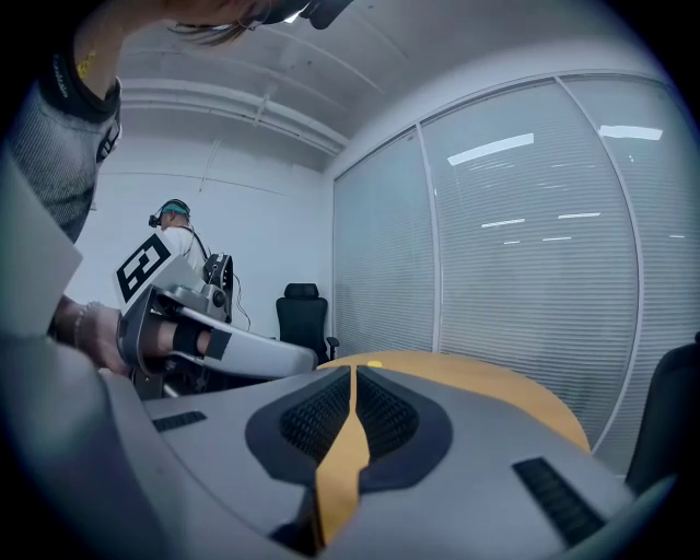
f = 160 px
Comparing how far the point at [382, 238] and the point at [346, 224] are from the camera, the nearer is the point at [382, 238].
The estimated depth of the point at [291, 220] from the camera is 1.7 meters.
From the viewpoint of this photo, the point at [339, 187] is 1.7 meters away.
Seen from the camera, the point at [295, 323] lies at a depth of 1.6 meters.
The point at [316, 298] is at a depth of 1.7 meters.
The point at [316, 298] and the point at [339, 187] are 1.2 meters apart.
